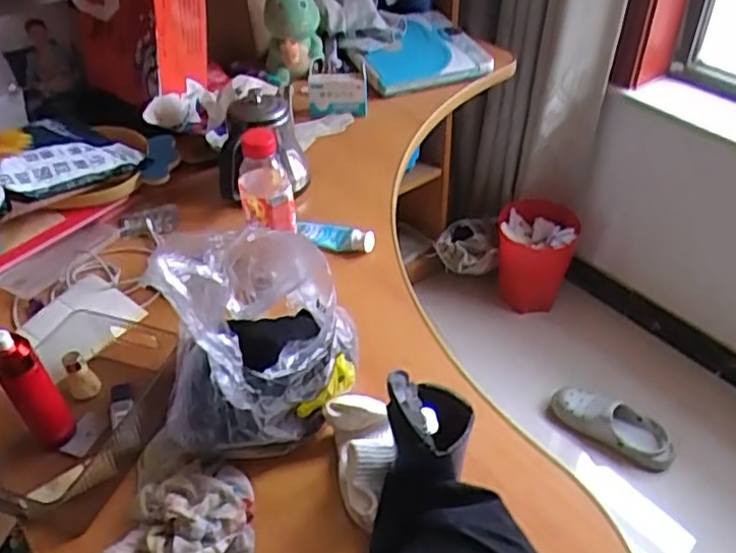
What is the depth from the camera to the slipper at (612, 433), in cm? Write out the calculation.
Opposite edges: (553, 393), (674, 459)
Physical span across the view ≈ 31.7 cm
Span in pixels = sqrt((674 - 553)^2 + (459 - 393)^2) = 138 px
Focal length ≈ 690 px
Distance = focal length * physical span / span in pixels = 690 * 31.7 / 138 = 158.5 cm
